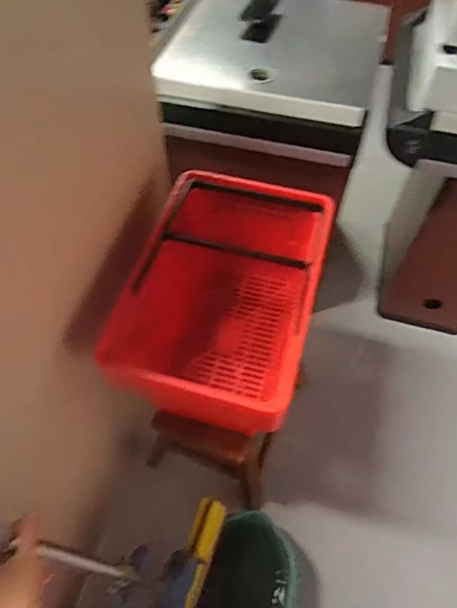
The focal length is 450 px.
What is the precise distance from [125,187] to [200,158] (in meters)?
0.204

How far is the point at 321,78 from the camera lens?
1150 millimetres

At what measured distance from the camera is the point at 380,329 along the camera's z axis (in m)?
1.690

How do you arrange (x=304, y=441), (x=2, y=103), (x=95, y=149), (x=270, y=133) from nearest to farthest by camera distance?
1. (x=2, y=103)
2. (x=95, y=149)
3. (x=270, y=133)
4. (x=304, y=441)

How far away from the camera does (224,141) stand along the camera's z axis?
41.05 inches

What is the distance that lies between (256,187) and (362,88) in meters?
0.425

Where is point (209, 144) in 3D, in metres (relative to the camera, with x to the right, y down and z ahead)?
(-0.045, -0.376, 1.050)

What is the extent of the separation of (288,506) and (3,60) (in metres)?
1.331

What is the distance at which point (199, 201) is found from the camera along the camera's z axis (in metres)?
0.957

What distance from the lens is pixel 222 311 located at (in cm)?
106.5

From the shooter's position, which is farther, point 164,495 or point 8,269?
point 164,495

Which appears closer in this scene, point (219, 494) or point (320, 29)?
point (320, 29)

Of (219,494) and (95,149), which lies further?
(219,494)

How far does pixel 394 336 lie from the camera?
1652mm

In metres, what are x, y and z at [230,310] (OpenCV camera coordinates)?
(0.005, 0.016, 1.070)

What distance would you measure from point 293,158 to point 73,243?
21.28 inches

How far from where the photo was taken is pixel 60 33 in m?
0.834

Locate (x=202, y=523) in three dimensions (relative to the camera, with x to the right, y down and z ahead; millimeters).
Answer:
(-57, 493, 1009)

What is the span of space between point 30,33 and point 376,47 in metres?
0.810

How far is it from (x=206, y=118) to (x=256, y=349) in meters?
0.534

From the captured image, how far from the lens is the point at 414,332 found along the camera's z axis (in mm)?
1627

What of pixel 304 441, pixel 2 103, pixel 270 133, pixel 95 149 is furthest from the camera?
pixel 304 441

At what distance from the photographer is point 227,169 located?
1083 millimetres
